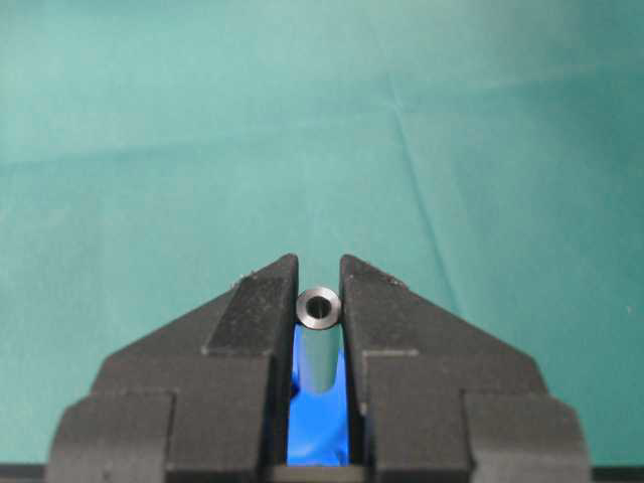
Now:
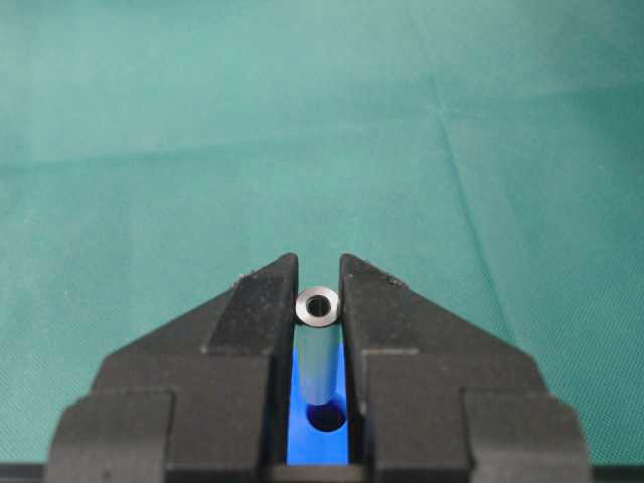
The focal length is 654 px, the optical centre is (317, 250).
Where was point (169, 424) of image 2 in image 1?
on the gripper
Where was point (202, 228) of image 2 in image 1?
[170, 222]
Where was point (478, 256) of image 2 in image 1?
[430, 242]
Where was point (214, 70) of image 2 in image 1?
[181, 71]
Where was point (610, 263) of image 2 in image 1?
[553, 246]
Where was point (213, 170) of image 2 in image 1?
[181, 166]
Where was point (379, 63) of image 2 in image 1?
[339, 62]
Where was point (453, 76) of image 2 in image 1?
[408, 73]
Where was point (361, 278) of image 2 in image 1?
on the gripper
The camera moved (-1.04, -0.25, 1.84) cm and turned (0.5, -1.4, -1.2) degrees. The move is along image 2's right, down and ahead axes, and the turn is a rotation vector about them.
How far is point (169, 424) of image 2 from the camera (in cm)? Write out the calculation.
Same point in image 1: it moves with the camera, so can't triangulate
Estimated depth ≈ 7.9 cm
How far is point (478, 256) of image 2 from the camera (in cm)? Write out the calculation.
Same point in image 1: (430, 242)
Lens distortion: small
With the camera's turn undone = (430, 242) rotated by (-0.5, 1.4, 1.2) degrees = (447, 250)
Shift in x = 447 - 478 = -31 px
Pixels from centre = 447 - 317 = 130 px
Depth = (focal length × move right - pixels from centre × move ahead) / shift = (654 × (-1.04) - 130 × 1.84) / (-31) = (-680.16 - 239.2) / (-31) = -919.36 / (-31) = 29.7 cm
